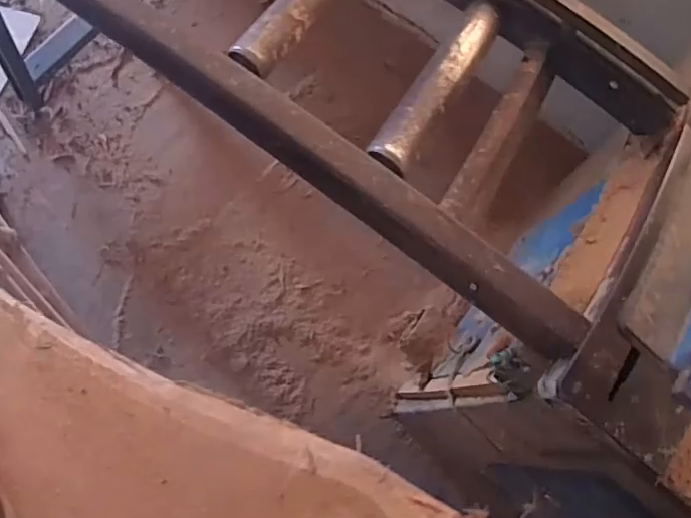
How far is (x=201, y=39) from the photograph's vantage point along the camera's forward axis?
1.89m

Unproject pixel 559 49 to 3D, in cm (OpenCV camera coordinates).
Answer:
(31.0, -27.5, 78.9)

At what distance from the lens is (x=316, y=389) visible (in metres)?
1.52

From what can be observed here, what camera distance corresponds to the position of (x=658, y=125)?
2.697 ft

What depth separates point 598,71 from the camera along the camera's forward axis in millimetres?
793

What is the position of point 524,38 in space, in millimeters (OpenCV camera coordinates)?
(272, -305, 830)

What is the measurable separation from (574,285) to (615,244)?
0.09m

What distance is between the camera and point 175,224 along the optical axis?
1604 millimetres

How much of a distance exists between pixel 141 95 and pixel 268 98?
115.0cm

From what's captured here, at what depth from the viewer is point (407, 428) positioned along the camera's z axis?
1.48 m

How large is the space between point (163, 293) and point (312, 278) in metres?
0.39

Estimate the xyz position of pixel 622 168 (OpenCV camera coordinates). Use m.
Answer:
(0.415, -0.115, 0.839)

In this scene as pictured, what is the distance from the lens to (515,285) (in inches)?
26.68

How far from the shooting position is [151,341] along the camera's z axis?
1493mm

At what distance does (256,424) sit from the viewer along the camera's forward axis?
61.3cm
